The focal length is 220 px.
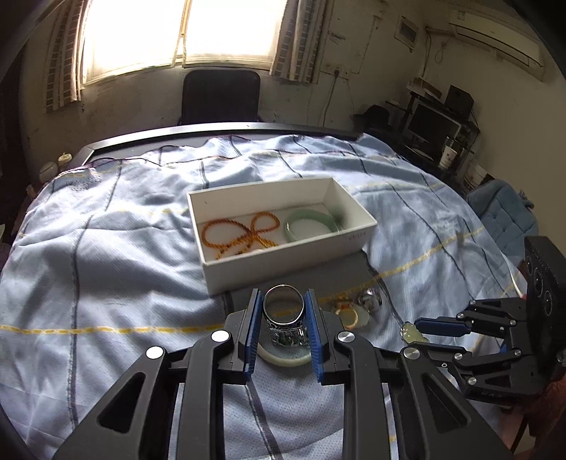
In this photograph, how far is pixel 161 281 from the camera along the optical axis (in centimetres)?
17.4

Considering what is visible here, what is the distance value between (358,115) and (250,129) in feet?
4.014

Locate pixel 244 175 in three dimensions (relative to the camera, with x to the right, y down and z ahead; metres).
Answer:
(-0.061, -0.102, 0.325)

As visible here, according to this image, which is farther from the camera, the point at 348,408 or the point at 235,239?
the point at 235,239

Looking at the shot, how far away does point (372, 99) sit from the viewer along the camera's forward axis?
130.5 centimetres

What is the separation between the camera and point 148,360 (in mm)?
59

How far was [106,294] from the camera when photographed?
15.2 centimetres

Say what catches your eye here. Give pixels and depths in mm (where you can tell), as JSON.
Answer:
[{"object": "green bangle", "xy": [310, 227]}, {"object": "white box", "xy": [283, 271], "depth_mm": 203}, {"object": "pale bangle", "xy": [283, 357]}, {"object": "silver watch", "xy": [283, 309], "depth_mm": 189}, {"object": "orange bead necklace", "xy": [241, 233]}, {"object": "black chair", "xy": [219, 96], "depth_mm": 939}]

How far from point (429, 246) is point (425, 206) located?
118 mm

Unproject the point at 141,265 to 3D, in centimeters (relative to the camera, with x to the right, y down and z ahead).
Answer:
(-13.4, 2.3, 17.3)

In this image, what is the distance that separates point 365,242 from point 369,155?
37.7 cm

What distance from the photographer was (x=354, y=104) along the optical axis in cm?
131.0

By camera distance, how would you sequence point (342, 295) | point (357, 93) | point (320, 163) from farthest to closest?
1. point (357, 93)
2. point (320, 163)
3. point (342, 295)

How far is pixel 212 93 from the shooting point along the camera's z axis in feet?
3.010

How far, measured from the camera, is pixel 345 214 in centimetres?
27.0

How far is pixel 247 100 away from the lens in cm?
101.1

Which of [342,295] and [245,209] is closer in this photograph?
[342,295]

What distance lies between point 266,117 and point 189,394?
142.2 cm
